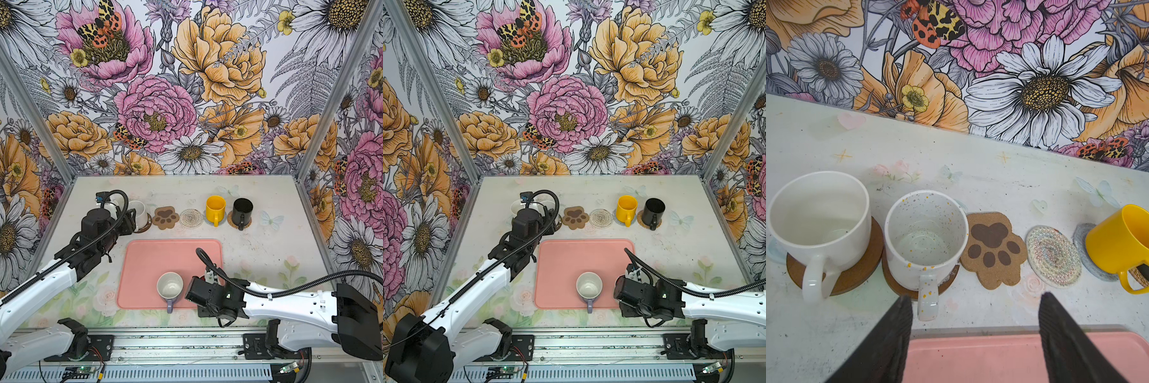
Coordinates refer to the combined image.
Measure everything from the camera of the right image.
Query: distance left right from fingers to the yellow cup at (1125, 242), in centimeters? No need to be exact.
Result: Right 23 cm
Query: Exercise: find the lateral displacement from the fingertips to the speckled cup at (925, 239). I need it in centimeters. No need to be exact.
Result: Left 7 cm
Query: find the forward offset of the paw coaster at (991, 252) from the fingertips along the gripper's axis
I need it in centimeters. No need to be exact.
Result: Approx. 20 cm
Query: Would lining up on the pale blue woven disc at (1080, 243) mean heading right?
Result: Yes
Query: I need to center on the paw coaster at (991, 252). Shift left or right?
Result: Right
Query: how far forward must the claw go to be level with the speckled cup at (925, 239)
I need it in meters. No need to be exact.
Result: Approx. 0.19 m
